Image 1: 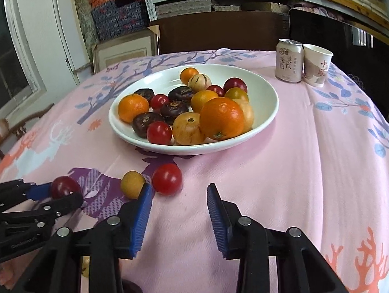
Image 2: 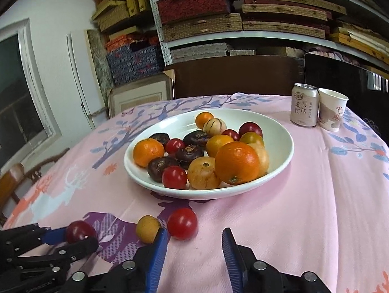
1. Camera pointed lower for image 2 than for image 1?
no
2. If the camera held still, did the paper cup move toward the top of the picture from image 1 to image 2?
no
